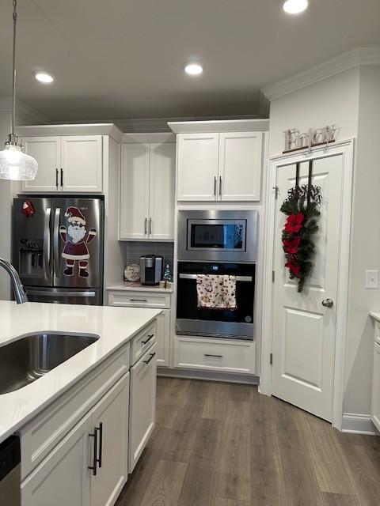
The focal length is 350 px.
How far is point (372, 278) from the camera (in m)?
2.516
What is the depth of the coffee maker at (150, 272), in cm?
358.8
